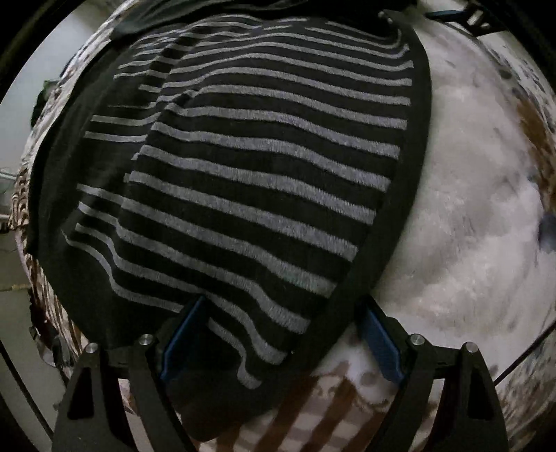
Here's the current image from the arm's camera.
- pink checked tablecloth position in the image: not in view
- camera range to the spot at pixel (121, 264): 0.102 meters
- point-to-point distance the black garment near (263, 181)–the spot at pixel (258, 163): 0.010 meters
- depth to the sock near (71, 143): sock not visible
- depth of the spot at pixel (368, 289): 0.089 meters
